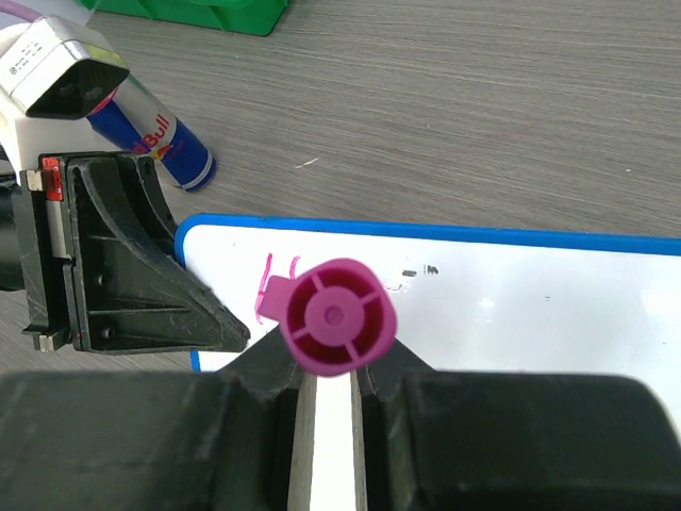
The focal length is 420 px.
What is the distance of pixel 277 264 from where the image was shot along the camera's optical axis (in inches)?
8.22

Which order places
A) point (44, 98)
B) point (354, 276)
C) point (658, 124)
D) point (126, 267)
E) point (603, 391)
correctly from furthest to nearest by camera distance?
1. point (658, 124)
2. point (126, 267)
3. point (44, 98)
4. point (354, 276)
5. point (603, 391)

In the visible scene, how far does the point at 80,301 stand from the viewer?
0.664 feet

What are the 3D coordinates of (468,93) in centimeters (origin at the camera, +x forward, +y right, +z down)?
(35.6, 10.9, -13.9)

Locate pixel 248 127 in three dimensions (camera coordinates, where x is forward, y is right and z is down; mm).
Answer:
(416, -94, -128)

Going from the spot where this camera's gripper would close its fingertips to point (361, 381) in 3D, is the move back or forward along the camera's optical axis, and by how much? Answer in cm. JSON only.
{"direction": "back", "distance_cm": 7.3}

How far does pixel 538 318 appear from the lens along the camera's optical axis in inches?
6.72

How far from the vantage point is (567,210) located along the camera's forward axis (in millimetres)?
302

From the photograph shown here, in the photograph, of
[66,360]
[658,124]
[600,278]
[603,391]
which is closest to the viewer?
[603,391]

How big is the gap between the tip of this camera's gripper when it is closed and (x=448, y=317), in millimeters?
62

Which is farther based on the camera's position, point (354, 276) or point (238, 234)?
point (238, 234)

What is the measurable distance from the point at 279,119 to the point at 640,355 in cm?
34.9

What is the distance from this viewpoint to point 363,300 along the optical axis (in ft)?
0.268

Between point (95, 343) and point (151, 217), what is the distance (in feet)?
0.234

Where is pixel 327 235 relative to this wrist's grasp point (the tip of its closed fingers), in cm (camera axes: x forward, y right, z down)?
(4.6, -0.4, -2.7)

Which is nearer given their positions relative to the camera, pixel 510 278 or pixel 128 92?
pixel 510 278

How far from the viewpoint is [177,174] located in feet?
1.231

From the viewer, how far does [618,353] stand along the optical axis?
0.539 feet

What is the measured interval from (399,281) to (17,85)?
0.186 metres

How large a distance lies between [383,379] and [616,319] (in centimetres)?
13.0

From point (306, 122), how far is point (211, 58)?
6.39 inches

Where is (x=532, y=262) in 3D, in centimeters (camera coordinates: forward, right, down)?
(16.6, 7.6, 0.3)

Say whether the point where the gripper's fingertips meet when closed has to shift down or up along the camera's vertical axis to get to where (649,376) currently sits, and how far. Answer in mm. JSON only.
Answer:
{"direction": "down", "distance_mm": 30}

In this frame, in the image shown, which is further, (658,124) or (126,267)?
(658,124)

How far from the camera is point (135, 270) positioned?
20.7cm

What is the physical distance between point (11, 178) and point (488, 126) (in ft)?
1.072

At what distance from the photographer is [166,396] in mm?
33
